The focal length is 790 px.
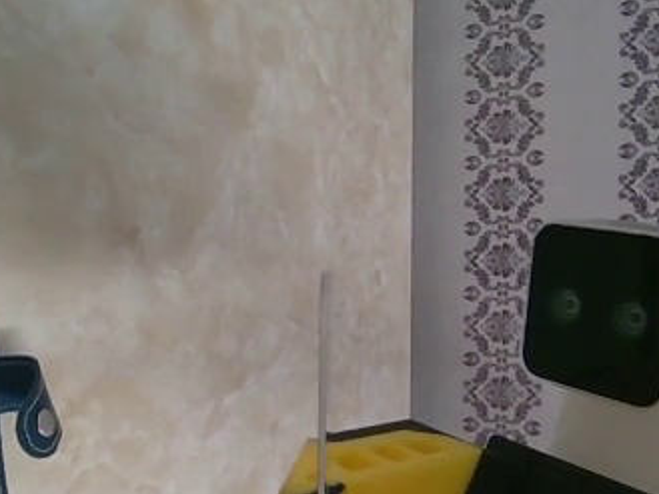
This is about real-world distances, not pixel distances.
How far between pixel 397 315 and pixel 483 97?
0.218 m

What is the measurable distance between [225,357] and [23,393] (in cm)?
15.5

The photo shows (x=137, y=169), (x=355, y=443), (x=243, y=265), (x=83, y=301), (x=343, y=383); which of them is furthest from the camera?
(x=343, y=383)

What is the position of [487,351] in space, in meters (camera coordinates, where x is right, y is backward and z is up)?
(0.142, -0.705, -0.094)

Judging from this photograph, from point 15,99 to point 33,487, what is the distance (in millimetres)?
148

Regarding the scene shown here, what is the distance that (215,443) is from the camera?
1.339 feet

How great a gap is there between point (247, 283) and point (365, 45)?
0.841 ft

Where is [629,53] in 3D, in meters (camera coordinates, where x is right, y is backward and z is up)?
(0.251, -0.683, 0.160)

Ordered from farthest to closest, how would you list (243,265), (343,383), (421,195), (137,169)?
(421,195)
(343,383)
(243,265)
(137,169)

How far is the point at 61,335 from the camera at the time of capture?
1.026 feet

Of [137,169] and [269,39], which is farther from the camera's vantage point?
[269,39]

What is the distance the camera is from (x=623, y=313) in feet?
0.609

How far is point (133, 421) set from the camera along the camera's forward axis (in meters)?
0.349

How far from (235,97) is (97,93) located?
11.3cm

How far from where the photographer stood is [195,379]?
39.6 centimetres

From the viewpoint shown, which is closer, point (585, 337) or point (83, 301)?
point (585, 337)

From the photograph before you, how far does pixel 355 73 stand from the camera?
0.598m

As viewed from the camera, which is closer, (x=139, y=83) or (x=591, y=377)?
(x=591, y=377)

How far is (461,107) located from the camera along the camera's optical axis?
29.14 inches

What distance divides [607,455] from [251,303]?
276 mm

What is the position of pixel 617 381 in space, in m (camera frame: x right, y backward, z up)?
(0.069, -0.186, -0.032)

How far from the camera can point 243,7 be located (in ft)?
1.496

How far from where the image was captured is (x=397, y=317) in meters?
0.666
